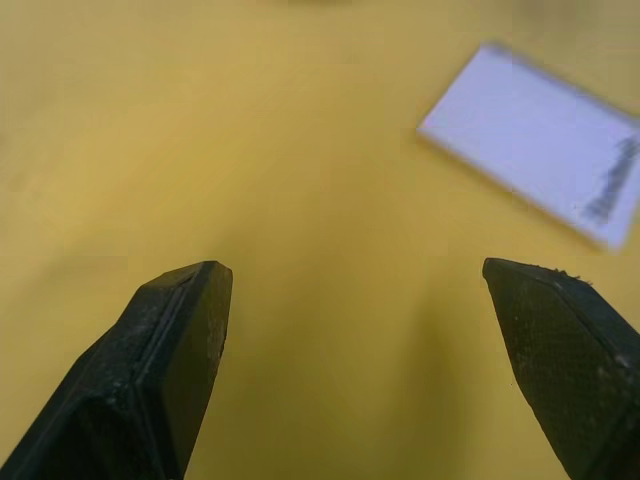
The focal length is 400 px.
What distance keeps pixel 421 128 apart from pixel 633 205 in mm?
90

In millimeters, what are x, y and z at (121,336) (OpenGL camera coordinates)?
(-32, -16, -63)

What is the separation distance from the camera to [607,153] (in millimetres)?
168

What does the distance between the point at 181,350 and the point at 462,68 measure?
17.9 cm

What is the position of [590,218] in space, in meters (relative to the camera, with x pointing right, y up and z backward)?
(0.106, 0.007, -0.152)

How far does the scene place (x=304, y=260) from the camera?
0.127 m

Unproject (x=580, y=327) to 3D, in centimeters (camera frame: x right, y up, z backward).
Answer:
(4.3, -1.5, -6.5)

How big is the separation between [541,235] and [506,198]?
1.9cm

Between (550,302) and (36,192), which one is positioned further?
(36,192)

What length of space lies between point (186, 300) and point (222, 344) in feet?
0.086

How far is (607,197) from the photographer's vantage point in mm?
157

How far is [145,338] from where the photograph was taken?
6.2cm

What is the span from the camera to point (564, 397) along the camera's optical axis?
0.226 feet

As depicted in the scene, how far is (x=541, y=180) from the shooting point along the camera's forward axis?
0.158m

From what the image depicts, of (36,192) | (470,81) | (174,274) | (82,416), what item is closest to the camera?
(82,416)

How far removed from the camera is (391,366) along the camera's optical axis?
4.48 inches

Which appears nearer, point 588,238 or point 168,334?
point 168,334

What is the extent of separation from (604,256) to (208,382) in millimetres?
145

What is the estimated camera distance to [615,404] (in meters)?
0.057

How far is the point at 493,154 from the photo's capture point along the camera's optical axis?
162 millimetres

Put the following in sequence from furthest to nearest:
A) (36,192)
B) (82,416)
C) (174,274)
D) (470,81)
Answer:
(470,81), (36,192), (174,274), (82,416)

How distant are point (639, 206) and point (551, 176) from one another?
35mm

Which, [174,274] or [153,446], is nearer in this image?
[153,446]
